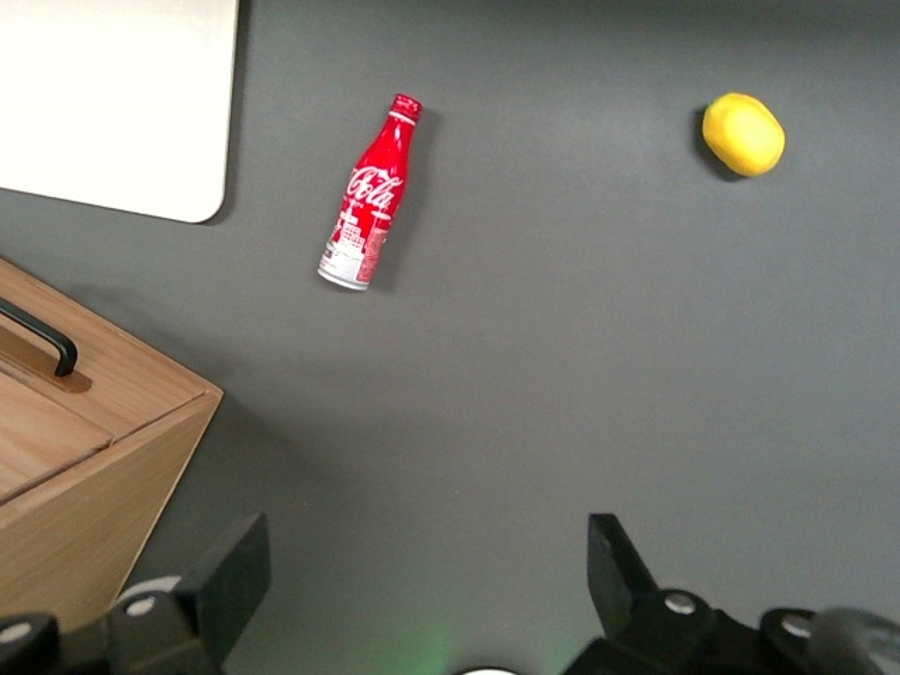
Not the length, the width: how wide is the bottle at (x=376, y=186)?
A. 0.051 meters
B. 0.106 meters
A.
